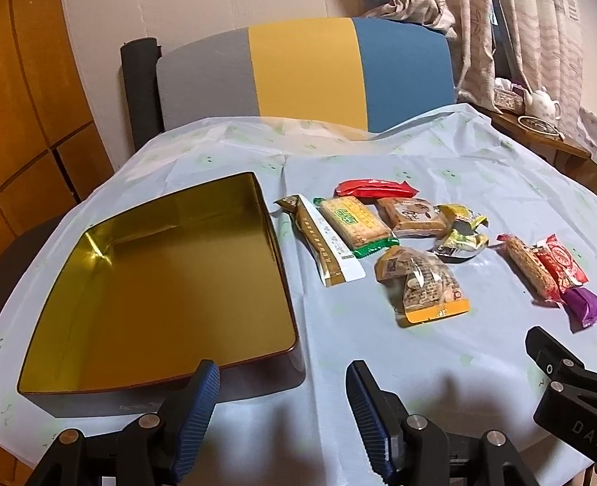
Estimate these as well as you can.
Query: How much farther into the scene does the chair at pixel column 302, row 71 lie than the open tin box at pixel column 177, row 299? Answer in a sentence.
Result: The camera's distance to the chair at pixel column 302, row 71 is greater than its distance to the open tin box at pixel column 177, row 299 by 592 mm.
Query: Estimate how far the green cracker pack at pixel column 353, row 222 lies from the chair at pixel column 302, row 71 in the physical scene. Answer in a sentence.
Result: The distance of the chair at pixel column 302, row 71 from the green cracker pack at pixel column 353, row 222 is about 798 mm.
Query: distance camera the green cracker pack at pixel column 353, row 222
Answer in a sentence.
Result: From the lens, the green cracker pack at pixel column 353, row 222 is about 331 mm away.
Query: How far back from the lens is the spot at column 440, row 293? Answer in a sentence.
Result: From where the picture was taken, the spot at column 440, row 293 is about 240 mm away.
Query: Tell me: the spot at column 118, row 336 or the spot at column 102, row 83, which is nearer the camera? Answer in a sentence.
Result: Of the spot at column 118, row 336 and the spot at column 102, row 83, nearest the camera position is the spot at column 118, row 336.
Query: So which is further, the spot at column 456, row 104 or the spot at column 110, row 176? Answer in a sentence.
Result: Between the spot at column 456, row 104 and the spot at column 110, row 176, the more distant from the lens is the spot at column 110, row 176.
